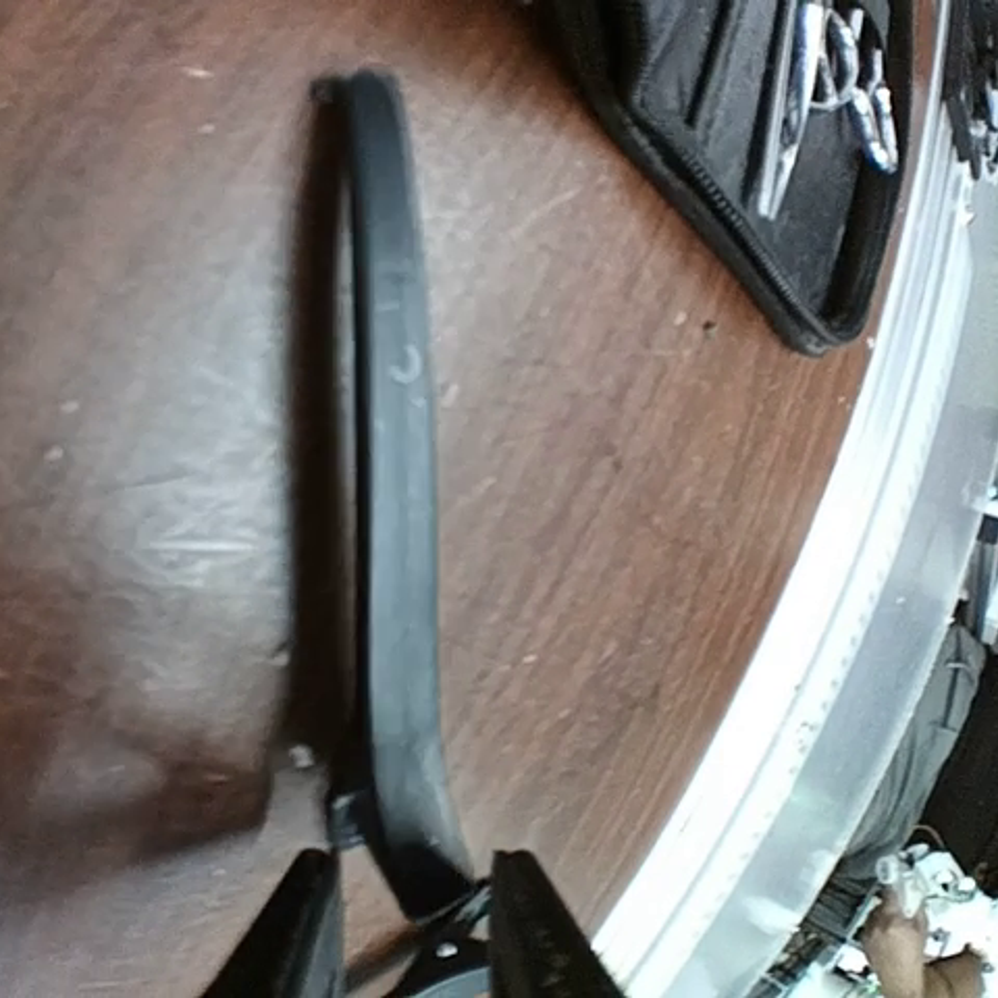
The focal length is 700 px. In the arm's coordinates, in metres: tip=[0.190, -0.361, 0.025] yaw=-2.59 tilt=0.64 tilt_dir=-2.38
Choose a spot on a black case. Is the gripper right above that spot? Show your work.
Black case: at (670, 71)
Spot straight below the gripper: (416, 883)
Gap right in the image: about 0.062 m
Gap up in the image: about 0.124 m
Image right, in the arm's axes = (cos(yaw), sin(yaw)) = (cos(-2.59), sin(-2.59)) = (-0.852, -0.524)
Image up, in the arm's axes = (-sin(yaw), cos(yaw)) = (0.524, -0.852)
Move = gap right * image right + gap up * image up = 0.062 * (-0.852, -0.524) + 0.124 * (0.524, -0.852) = (0.012, -0.138) m
New position = tip + move = (0.190, -0.361) + (0.012, -0.138) = (0.202, -0.499) m
Length of the move = sqrt(0.012^2 + (-0.138)^2) = 0.139 m
Lined up (within 0.02 m)? 0.139 >= 0.02, so no
